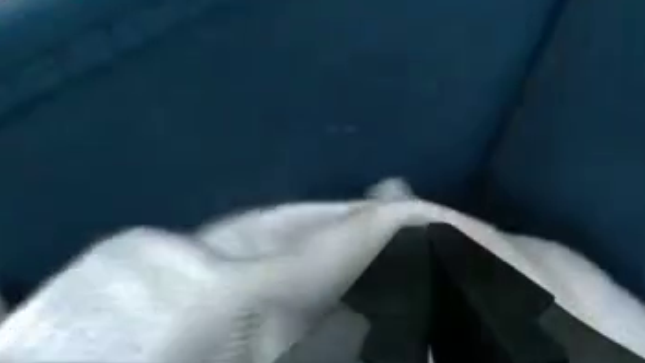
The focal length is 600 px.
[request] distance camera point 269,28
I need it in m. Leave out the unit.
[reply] 0.089
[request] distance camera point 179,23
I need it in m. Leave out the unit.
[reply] 0.083
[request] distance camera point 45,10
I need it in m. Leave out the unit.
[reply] 0.075
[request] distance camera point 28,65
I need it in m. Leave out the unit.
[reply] 0.081
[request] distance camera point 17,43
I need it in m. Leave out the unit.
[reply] 0.078
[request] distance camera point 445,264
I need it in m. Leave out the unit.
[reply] 0.085
